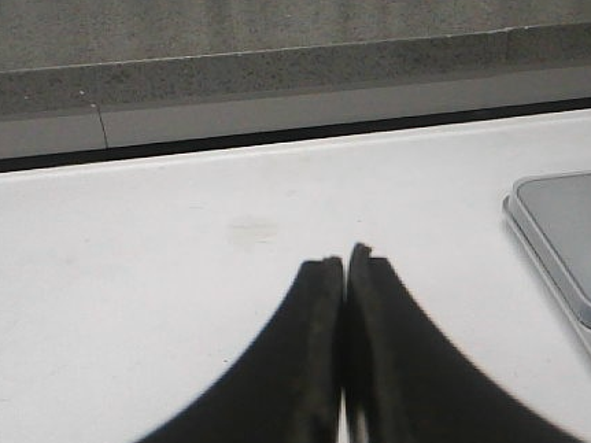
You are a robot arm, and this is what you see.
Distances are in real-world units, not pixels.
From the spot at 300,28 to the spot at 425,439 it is 0.58 m.
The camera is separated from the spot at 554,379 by 0.40 m.
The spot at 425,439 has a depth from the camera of 0.07 m.
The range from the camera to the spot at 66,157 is 0.63 m.
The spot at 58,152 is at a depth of 0.62 m.
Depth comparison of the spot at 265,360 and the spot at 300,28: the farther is the spot at 300,28.
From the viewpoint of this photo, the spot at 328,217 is 0.54 m away.
